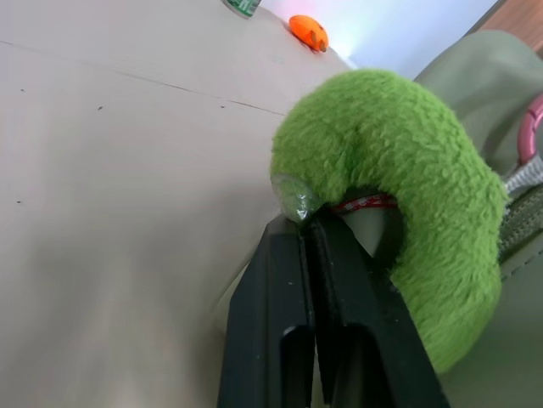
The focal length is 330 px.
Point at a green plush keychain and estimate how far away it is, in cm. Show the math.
Position in the image: (370, 129)
Endpoints: (305, 96), (498, 297)
Apparent size = sqrt((498 - 305)^2 + (297 - 96)^2) = 279 px
Real size ≈ 6.8 cm
Distance from the camera = focal length * real size / apparent size = 330 * 6.8 / 279 = 8.0 cm
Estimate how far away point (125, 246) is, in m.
0.150
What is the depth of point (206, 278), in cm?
16.4
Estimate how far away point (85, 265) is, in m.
0.133
